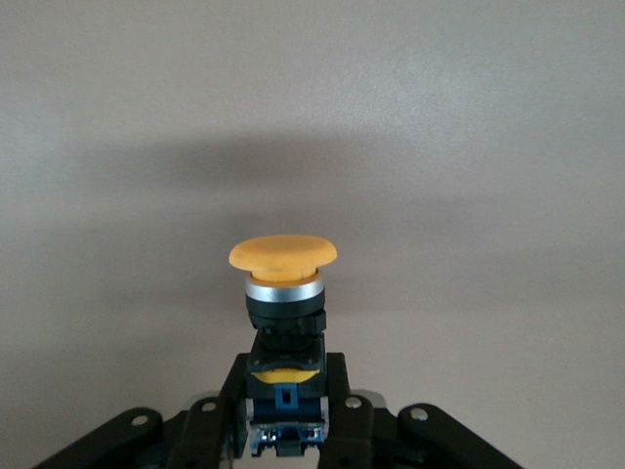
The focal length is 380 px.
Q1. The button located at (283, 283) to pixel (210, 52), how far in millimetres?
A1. 162 mm

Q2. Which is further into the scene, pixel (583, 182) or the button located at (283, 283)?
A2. pixel (583, 182)

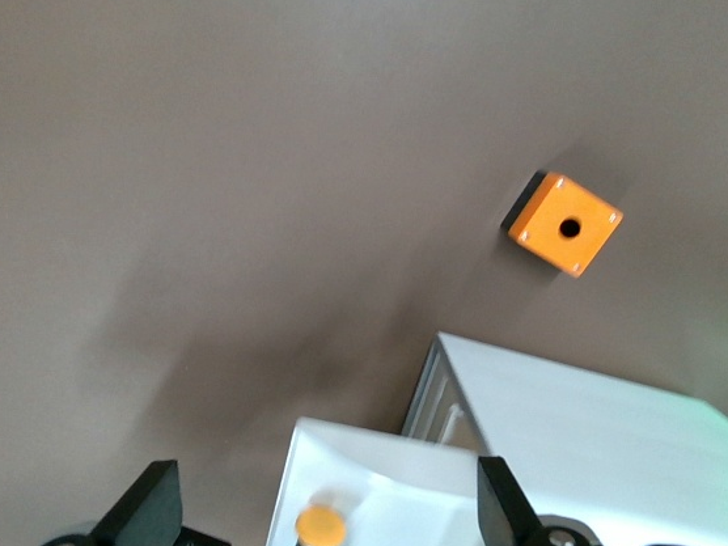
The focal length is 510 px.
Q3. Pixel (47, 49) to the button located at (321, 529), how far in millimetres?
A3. 502 mm

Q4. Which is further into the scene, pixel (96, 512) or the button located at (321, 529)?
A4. pixel (96, 512)

